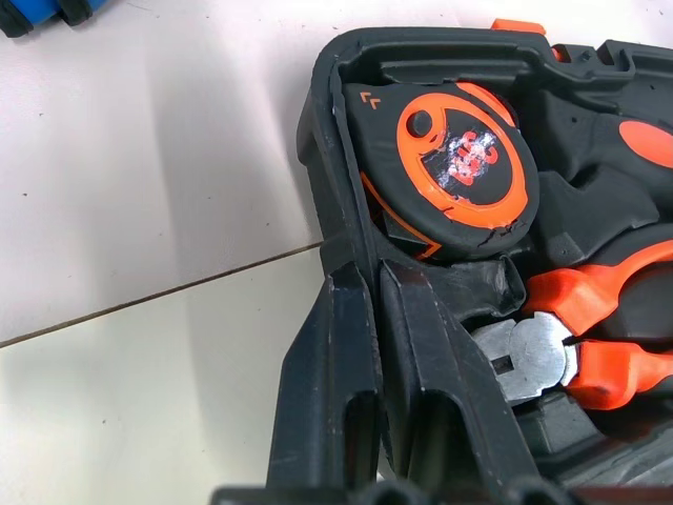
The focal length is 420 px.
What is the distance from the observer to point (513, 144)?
0.401 feet

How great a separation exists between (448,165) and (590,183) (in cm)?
5.4

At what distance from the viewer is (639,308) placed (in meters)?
0.124

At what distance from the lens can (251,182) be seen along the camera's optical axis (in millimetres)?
136

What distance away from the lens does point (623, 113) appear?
0.509 feet

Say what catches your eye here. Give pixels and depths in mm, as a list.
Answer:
- tape measure [463,158]: 112 mm

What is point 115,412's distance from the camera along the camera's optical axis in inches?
4.32

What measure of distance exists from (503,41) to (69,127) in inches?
5.52

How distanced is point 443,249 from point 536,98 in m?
0.075

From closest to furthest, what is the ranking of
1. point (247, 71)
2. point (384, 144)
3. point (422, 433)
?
point (422, 433) < point (384, 144) < point (247, 71)

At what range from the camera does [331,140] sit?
10.7 cm

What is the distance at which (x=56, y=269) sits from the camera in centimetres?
11.4

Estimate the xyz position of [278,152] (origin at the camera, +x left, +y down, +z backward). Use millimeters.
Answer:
(20, -35, -141)

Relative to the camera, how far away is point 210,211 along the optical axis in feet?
0.426

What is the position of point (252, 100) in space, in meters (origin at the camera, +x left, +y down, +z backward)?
(0.029, -0.054, -0.145)

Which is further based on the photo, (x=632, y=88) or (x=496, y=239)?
(x=632, y=88)

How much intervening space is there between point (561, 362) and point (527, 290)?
21 mm

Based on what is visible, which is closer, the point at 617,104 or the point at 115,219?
the point at 115,219
